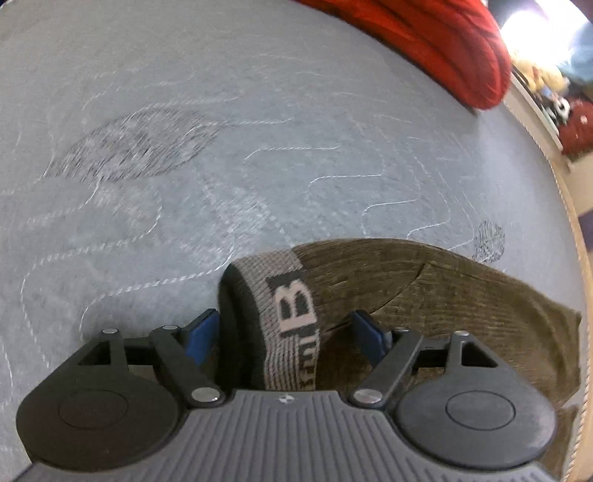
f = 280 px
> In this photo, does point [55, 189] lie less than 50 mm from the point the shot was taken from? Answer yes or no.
no
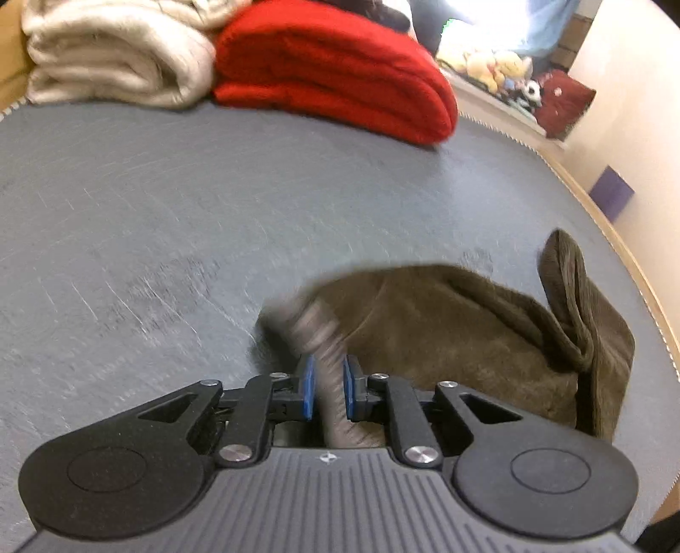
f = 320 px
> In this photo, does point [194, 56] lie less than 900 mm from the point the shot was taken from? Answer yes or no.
yes
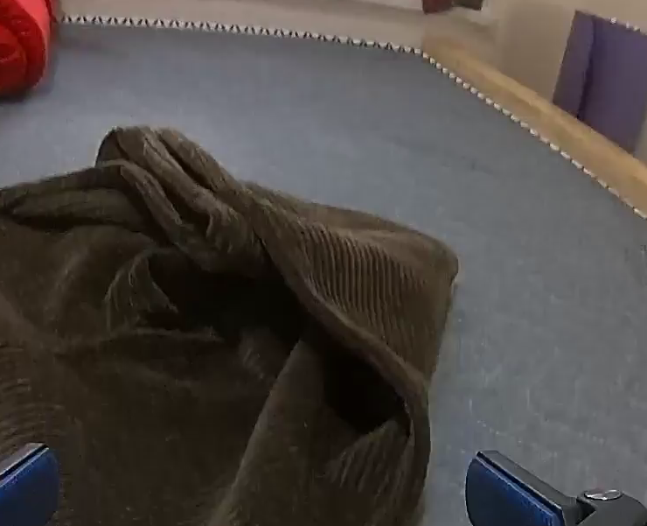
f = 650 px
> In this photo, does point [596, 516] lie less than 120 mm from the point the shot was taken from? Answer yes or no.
yes
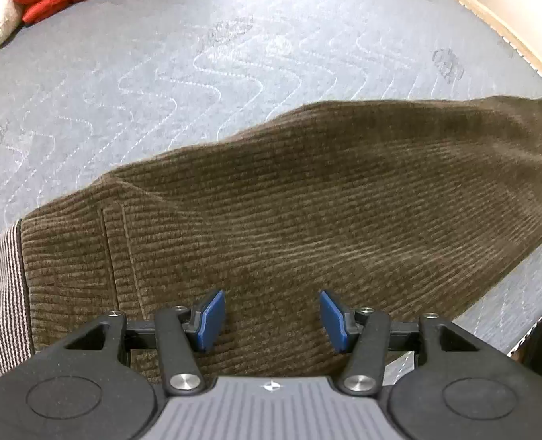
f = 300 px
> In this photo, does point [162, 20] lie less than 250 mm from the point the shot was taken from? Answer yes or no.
no
